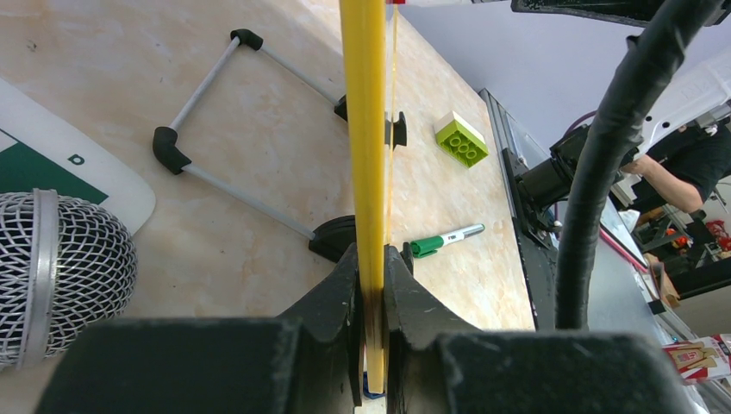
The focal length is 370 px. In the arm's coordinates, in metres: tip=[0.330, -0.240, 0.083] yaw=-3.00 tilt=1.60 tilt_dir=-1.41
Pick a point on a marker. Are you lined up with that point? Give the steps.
Marker: pixel (425, 246)
Going straight down, the gripper lands at: (284, 318)
Error right in the picture ≈ 0.109 m
Error up in the picture ≈ 0.094 m
Picture right, in the arm's axes = (cos(yaw), sin(yaw)) = (cos(-3.00), sin(-3.00)) = (-0.990, -0.141)
Picture up, in the arm's axes = (-sin(yaw), cos(yaw)) = (0.141, -0.990)
Move = error right × picture right + error up × picture up = 0.109 × (-0.990, -0.141) + 0.094 × (0.141, -0.990) = (-0.095, -0.108) m
Goal = tip + move = (0.330, -0.240) + (-0.095, -0.108) = (0.235, -0.348) m
Length of the move = √((-0.095)² + (-0.108)²) = 0.144 m
Lined up (within 0.02 m)? 0.144 ≥ 0.02, so no
